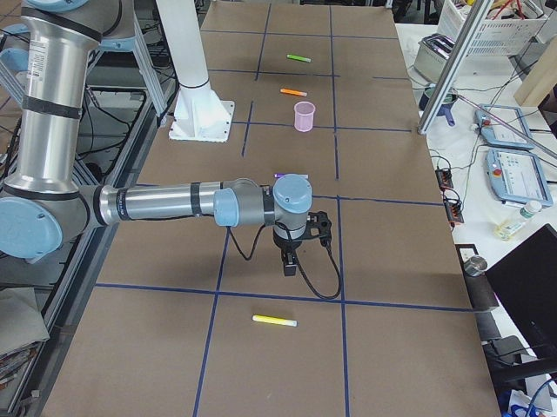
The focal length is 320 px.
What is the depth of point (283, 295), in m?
1.02
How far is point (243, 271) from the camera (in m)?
1.07
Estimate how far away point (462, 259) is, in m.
1.12
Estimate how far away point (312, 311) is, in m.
0.99
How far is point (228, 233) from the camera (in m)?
1.16
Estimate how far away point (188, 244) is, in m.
1.12
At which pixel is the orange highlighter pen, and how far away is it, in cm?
(284, 90), 161.4 cm
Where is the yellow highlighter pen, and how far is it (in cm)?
(261, 319), 97.1 cm
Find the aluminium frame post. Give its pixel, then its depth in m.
(458, 56), 1.130 m
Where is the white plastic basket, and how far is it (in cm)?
(507, 27), 184.4 cm
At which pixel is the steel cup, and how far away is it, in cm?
(476, 265), 109.5 cm
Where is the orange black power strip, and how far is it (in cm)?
(453, 208), 129.1 cm
